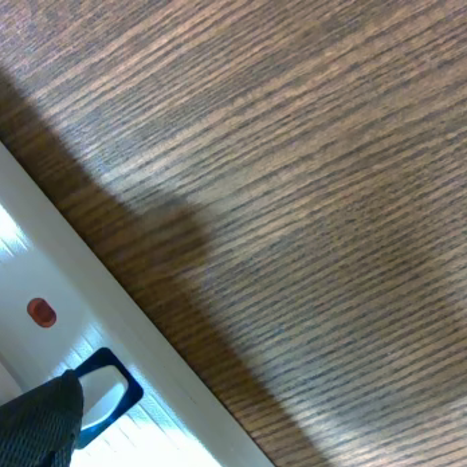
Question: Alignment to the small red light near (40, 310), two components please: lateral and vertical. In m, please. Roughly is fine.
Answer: 0.06 m left / 0.01 m up

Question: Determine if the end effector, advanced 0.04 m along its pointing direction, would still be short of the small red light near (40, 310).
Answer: no

